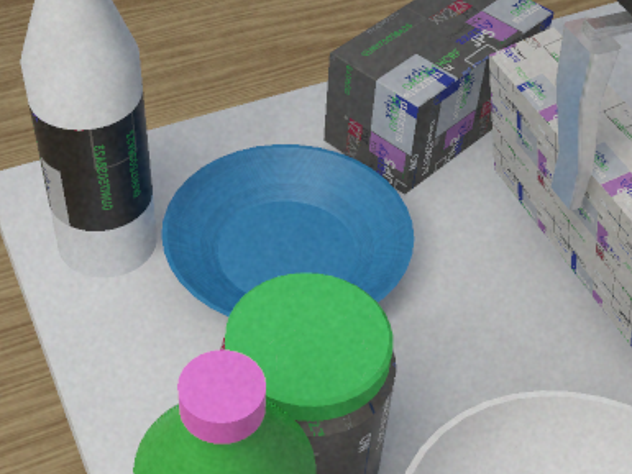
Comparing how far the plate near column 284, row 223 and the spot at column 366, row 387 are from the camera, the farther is the plate near column 284, row 223.
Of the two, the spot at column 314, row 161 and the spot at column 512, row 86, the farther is the spot at column 314, row 161.
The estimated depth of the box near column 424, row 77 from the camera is 642mm.
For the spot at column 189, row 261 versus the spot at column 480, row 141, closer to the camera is the spot at column 189, row 261.
